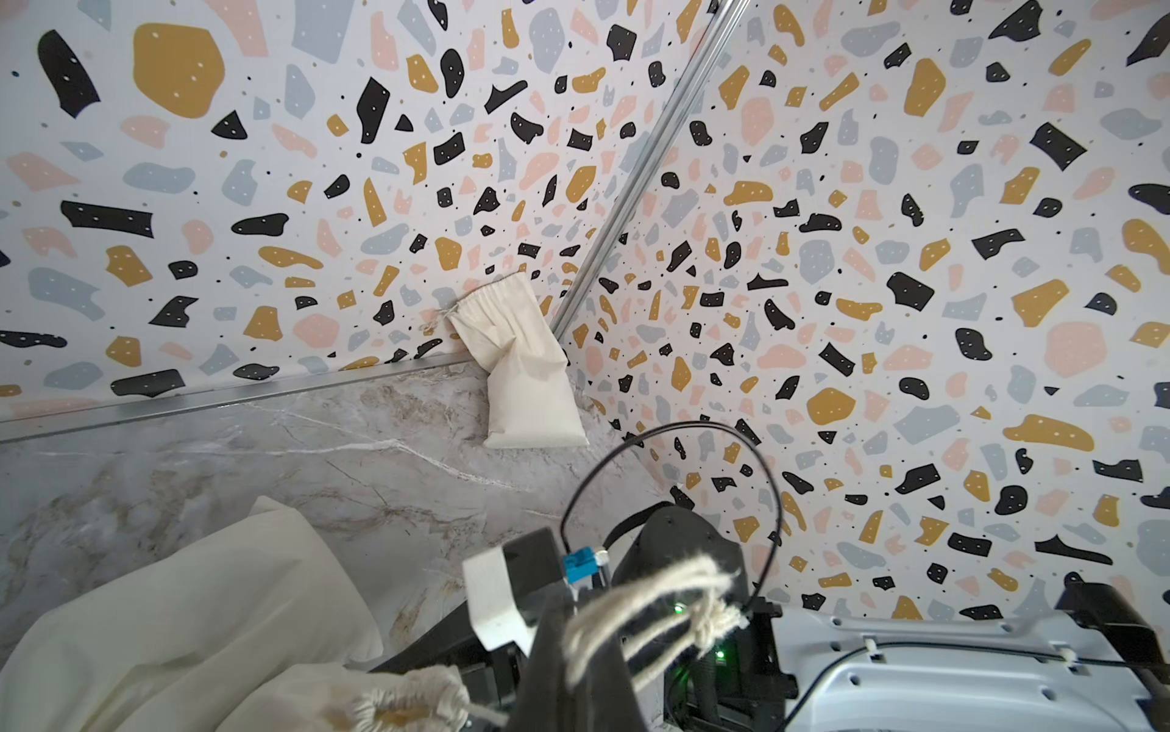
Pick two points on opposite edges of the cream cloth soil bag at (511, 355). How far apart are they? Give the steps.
Real size ≈ 27.6 cm
Edges: (491, 283), (538, 447)
Size in the image = √((538 − 491)² + (447 − 283)²) = 171 px
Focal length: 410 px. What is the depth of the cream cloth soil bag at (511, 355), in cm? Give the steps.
Distance from the camera = focal length × real size / size in the image = 410 × 27.6 / 171 = 66.2 cm
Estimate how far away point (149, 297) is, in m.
0.41
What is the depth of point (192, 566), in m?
0.31
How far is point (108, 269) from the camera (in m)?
0.37
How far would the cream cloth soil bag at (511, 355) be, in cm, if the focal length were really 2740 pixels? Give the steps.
Distance from the camera = focal length × real size / size in the image = 2740 × 27.6 / 171 = 442.2 cm
